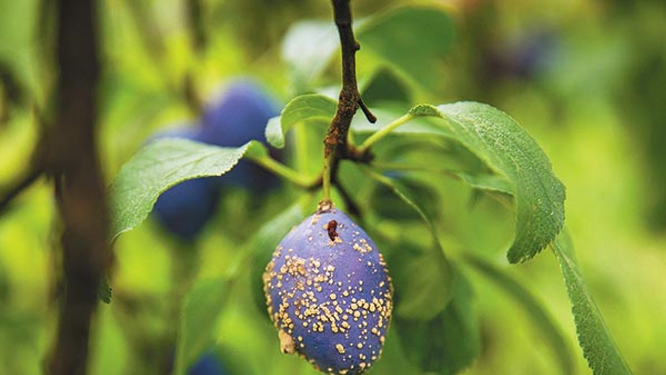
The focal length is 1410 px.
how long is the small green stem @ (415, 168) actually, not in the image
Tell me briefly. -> Estimated 2.4 cm.
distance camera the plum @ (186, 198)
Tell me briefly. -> Somewhere near 51.0 cm.
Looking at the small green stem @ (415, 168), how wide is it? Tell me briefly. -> Maybe 0.2 cm.
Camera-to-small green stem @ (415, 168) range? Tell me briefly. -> That's 38.3 cm.
